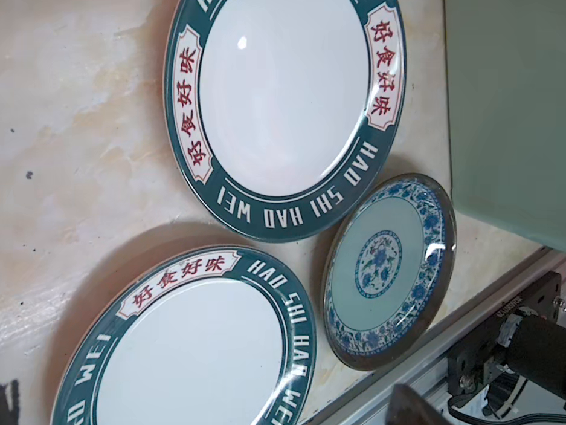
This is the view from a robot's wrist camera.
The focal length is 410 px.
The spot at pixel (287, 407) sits 31.7 centimeters from the camera.
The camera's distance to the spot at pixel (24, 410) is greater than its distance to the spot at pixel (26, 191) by 2.9 centimeters.
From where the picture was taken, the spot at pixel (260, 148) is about 25.8 centimeters away.
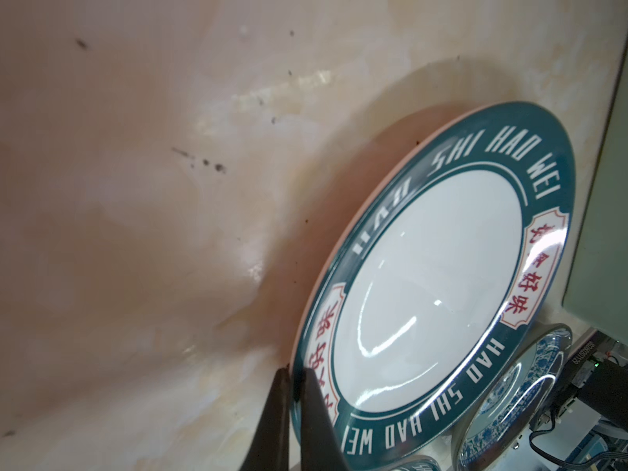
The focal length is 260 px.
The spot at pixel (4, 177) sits 5.2 centimeters from the camera.
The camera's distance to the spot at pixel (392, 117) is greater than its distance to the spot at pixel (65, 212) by 3.7 centimeters.
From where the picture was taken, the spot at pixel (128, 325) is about 7.5 centimeters away.
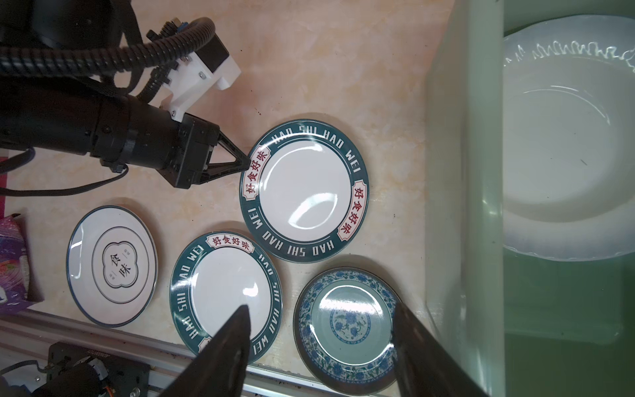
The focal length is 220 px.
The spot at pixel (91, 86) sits 15.8 centimeters from the camera.
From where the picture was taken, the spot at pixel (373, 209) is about 29.9 centimeters away.
